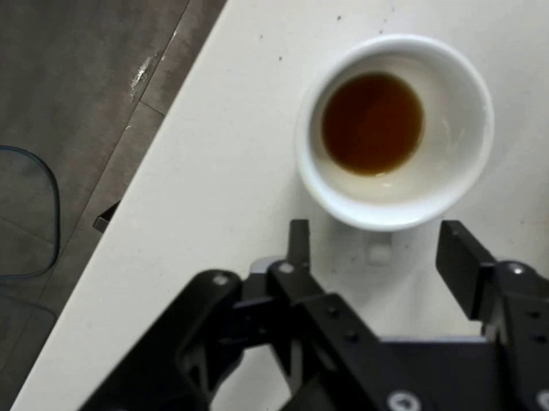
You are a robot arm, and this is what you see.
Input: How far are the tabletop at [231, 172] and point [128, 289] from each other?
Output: Approximately 7.7 cm.
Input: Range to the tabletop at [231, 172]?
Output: Approximately 18.6 cm.
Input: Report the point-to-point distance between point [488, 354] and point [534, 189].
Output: Approximately 12.7 cm.
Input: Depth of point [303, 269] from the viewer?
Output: Approximately 12.5 cm.
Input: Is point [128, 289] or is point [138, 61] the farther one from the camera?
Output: Point [138, 61].
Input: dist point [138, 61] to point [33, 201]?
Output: Approximately 45.2 cm.
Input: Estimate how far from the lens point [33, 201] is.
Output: Approximately 110.2 cm.
